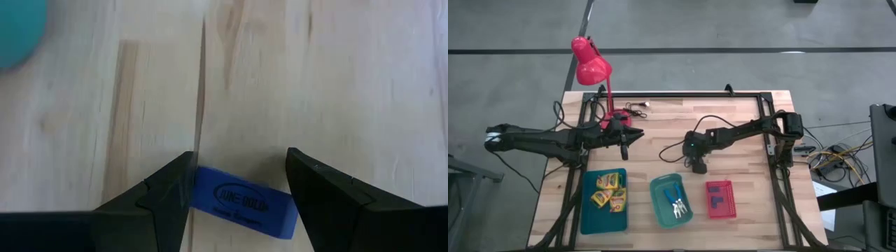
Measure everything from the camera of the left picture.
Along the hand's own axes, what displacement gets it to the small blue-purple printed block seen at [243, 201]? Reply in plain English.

In gripper coordinates, the offset from the fingertips to the small blue-purple printed block seen at [243, 201] is 0.1 inches left, 0.3 inches down and 0.7 inches back.

